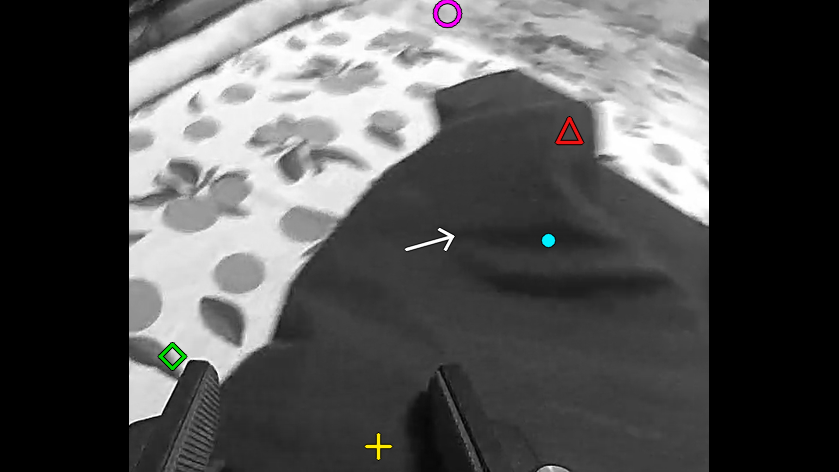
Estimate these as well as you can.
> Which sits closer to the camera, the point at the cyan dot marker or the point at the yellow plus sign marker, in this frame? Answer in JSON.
{"value": "point at the yellow plus sign marker"}
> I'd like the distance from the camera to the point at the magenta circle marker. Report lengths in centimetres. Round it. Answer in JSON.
{"value_cm": 114}
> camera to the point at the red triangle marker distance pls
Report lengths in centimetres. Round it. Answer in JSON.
{"value_cm": 16}
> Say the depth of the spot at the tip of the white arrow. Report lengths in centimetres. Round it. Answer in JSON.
{"value_cm": 16}
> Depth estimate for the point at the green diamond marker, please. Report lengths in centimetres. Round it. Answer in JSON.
{"value_cm": 17}
